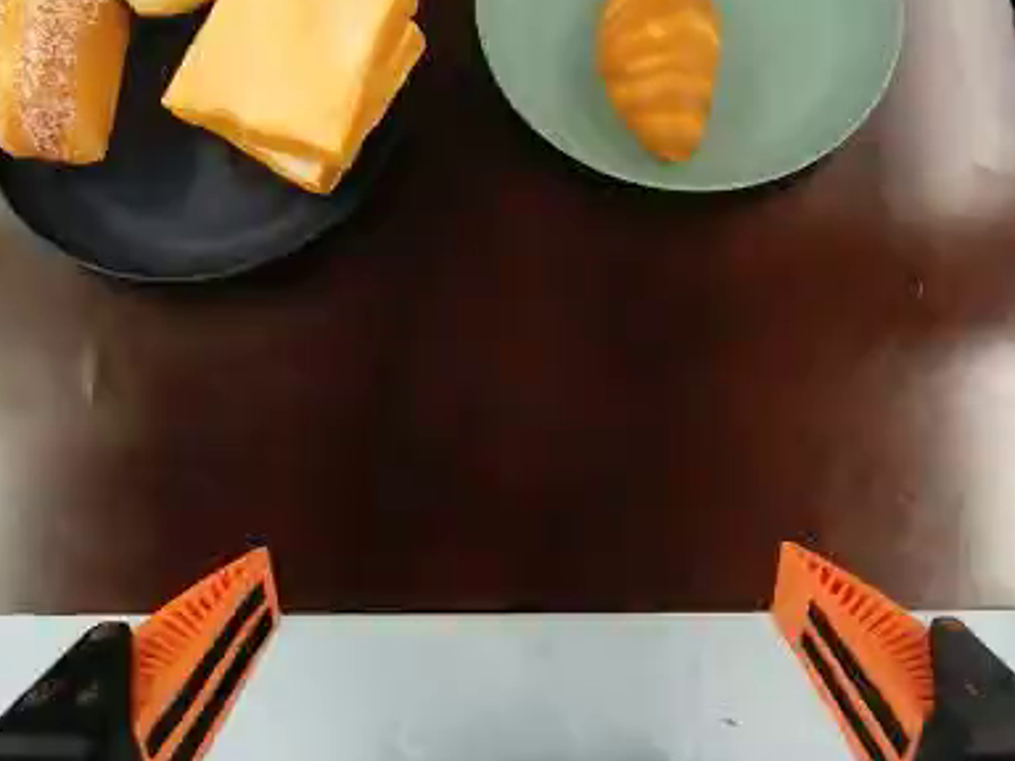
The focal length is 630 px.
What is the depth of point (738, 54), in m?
0.381
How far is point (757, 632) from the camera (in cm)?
100.8
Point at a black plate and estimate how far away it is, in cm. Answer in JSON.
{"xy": [183, 233], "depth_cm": 36.6}
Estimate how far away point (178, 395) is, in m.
0.353
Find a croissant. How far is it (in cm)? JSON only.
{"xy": [656, 46], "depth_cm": 34.3}
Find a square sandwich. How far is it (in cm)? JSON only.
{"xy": [294, 62], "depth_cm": 33.8}
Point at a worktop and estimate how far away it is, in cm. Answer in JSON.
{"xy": [448, 387], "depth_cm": 35.3}
